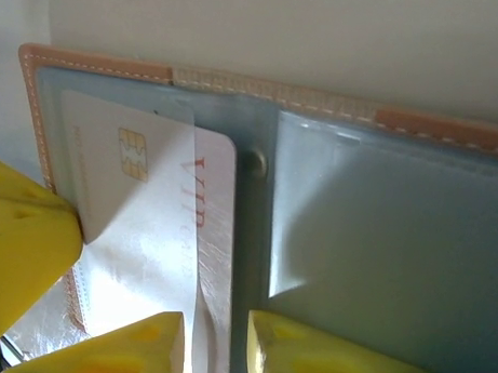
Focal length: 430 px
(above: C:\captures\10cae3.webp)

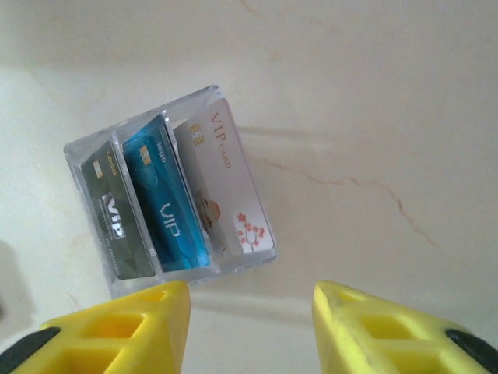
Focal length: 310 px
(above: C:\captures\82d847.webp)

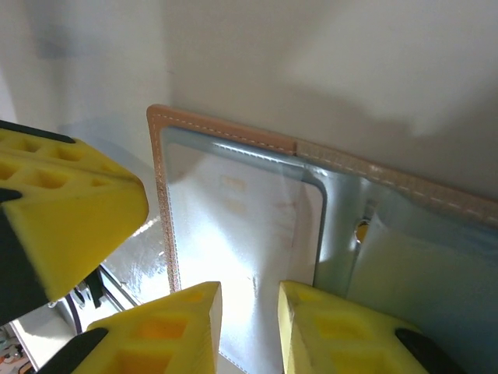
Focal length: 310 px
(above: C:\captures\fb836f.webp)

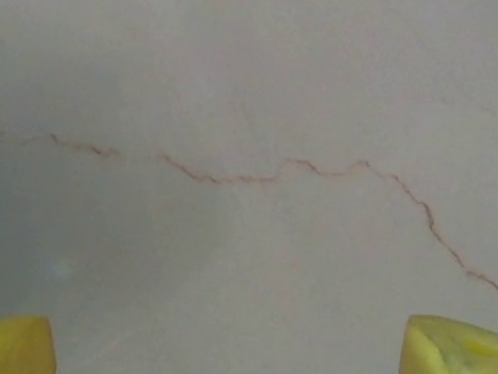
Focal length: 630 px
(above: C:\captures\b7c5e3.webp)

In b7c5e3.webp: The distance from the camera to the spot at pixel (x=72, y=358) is 16.3 cm.
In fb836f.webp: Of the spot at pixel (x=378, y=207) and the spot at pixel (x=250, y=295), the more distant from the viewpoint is the spot at pixel (x=250, y=295).
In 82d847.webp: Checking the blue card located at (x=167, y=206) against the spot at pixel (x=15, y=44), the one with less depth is the blue card located at (x=167, y=206).
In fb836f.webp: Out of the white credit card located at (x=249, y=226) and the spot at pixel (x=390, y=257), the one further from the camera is the white credit card located at (x=249, y=226).
